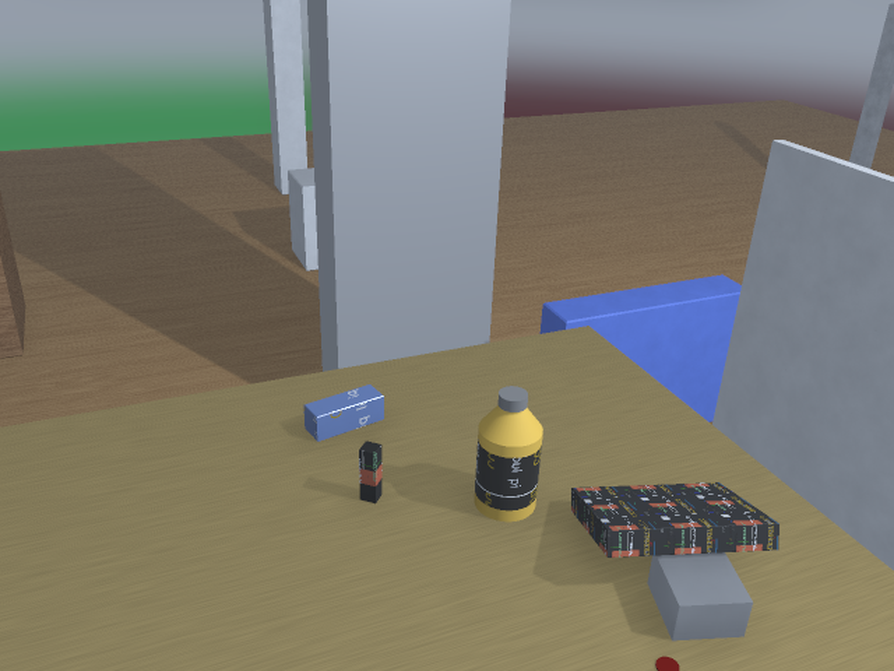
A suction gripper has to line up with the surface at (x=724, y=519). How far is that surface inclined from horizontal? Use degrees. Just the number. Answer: 19
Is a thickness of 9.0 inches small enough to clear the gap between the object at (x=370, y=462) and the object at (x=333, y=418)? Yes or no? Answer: no
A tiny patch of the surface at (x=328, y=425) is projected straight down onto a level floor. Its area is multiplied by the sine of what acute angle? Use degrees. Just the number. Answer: 0
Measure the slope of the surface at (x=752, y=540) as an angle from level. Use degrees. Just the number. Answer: 69
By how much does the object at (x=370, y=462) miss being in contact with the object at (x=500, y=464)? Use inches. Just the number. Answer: 4.0
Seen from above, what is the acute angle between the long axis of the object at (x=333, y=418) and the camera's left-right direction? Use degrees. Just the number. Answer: 35
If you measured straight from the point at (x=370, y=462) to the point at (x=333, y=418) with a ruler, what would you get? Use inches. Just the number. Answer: 5.4
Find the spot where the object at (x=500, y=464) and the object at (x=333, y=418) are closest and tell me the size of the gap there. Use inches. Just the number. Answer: 7.0
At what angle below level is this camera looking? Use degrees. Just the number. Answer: 27
